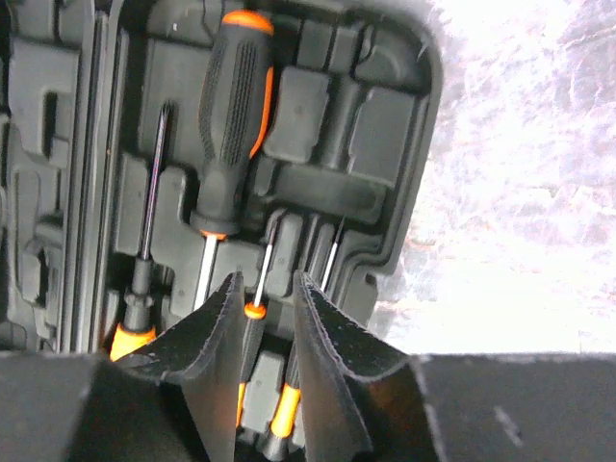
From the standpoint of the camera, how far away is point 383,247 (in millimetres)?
192

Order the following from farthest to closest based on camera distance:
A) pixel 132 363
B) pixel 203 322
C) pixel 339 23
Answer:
1. pixel 339 23
2. pixel 203 322
3. pixel 132 363

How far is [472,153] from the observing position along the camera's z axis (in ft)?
0.66

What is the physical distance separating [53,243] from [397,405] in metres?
0.24

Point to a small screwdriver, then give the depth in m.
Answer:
[255, 310], 0.212 m

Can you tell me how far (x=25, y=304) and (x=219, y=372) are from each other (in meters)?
0.23

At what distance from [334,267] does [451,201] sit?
0.07m

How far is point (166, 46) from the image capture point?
0.19 metres

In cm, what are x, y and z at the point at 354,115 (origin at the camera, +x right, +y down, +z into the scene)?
(2.0, -5.0, 18.3)

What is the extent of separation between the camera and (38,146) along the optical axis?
0.656ft

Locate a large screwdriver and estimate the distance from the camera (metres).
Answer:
(232, 106), 0.177 metres

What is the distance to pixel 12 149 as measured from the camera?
0.726 ft

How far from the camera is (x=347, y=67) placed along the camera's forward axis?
7.42 inches

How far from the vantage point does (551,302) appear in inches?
8.47

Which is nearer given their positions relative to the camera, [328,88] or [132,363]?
[132,363]

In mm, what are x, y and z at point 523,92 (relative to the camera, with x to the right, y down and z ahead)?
(94, -61, 191)

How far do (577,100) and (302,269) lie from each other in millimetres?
141

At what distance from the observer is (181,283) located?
216mm

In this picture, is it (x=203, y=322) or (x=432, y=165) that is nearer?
(x=203, y=322)
